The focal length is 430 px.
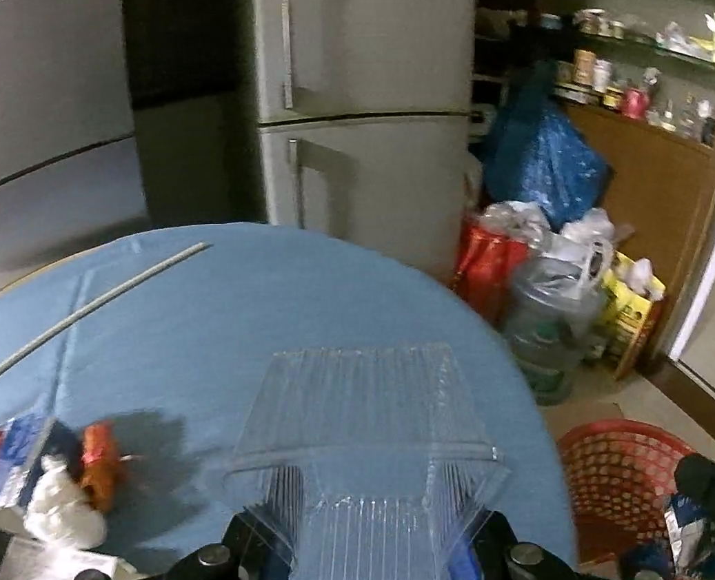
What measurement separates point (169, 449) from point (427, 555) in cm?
23.2

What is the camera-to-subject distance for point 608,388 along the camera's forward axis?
115.7 centimetres

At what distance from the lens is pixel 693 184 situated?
2.999ft

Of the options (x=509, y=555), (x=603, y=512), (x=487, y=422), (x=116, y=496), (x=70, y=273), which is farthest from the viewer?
(x=70, y=273)

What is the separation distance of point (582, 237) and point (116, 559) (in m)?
1.337

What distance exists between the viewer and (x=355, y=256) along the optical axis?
538 millimetres

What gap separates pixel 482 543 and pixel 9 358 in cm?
52.8

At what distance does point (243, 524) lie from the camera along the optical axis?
0.267 ft

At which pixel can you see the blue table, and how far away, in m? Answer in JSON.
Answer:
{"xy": [200, 322], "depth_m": 0.422}

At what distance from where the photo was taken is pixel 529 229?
1147 mm

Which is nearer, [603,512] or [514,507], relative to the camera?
[514,507]

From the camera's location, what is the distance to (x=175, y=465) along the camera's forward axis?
0.266m

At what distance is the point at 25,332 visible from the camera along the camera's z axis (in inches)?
16.60

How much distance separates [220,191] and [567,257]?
45.54 inches

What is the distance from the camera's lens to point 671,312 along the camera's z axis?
1.071 m

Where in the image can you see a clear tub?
[365,445]

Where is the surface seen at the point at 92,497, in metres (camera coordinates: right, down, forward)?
(-0.175, 0.126, 0.211)

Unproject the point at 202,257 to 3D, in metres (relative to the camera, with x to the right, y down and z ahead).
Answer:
(-0.210, -0.049, 0.551)
